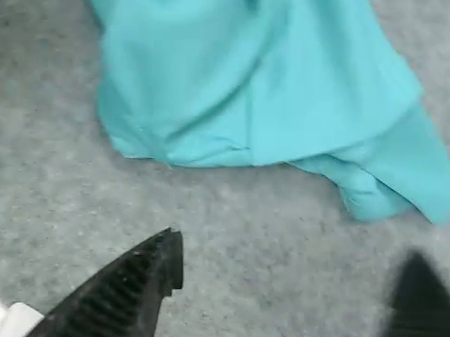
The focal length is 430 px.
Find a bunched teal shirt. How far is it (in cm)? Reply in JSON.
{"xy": [260, 69], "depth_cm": 22.4}
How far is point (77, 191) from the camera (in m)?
0.217
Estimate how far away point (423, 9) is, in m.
0.247
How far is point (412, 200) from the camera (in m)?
0.266
